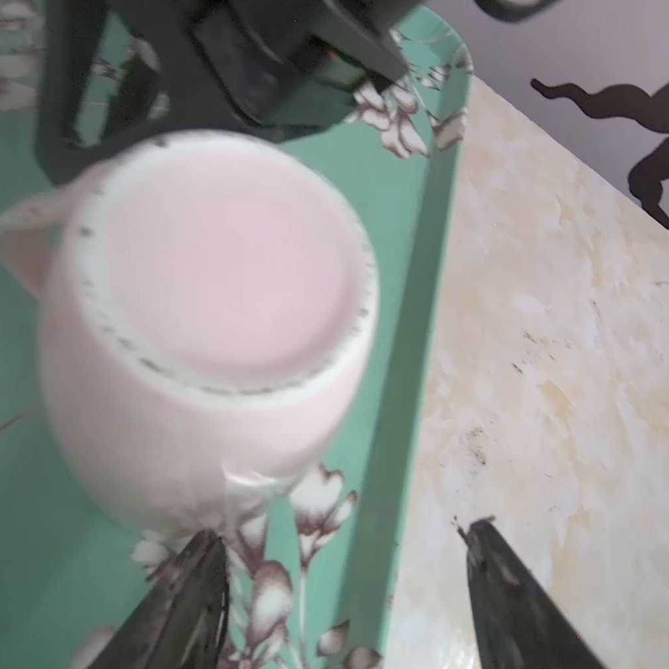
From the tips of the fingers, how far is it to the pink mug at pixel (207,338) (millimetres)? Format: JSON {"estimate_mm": 56}
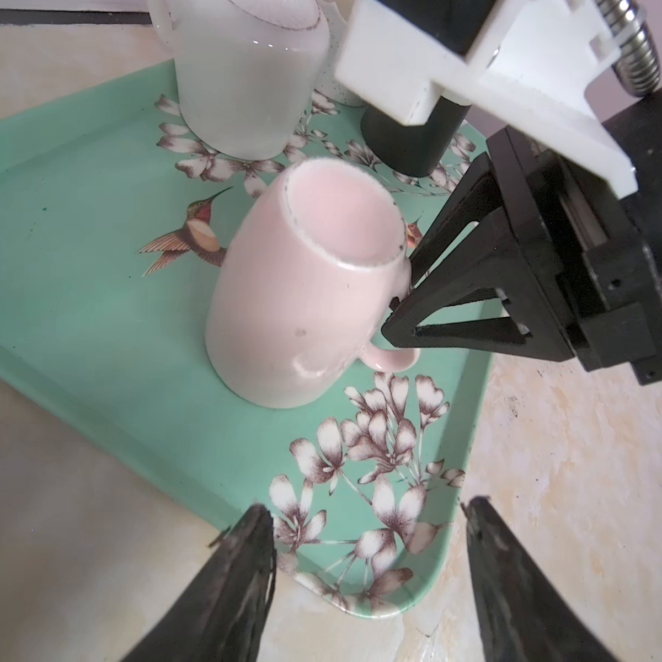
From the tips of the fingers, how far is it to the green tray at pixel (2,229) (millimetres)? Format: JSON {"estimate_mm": 217}
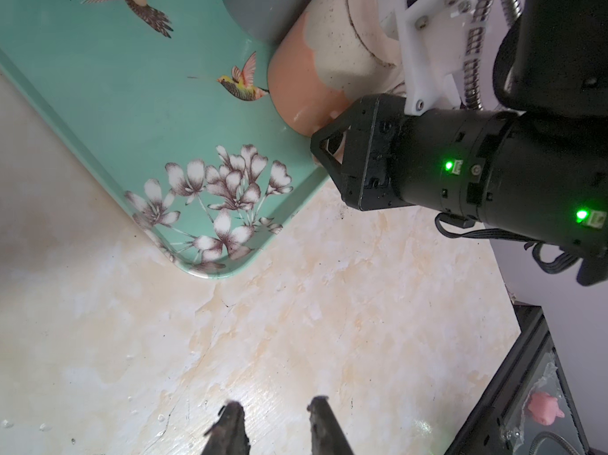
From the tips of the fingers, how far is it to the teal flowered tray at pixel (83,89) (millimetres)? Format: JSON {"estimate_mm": 231}
